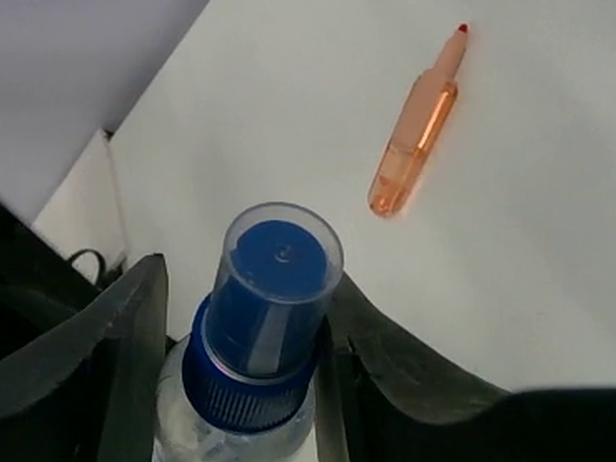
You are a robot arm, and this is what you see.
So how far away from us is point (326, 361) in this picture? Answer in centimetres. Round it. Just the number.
11
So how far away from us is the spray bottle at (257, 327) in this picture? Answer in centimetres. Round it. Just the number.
11
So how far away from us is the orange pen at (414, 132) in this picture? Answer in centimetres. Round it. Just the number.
37
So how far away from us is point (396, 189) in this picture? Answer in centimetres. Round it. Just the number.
38
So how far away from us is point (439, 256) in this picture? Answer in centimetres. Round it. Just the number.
35
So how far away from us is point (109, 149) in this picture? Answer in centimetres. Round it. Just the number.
69
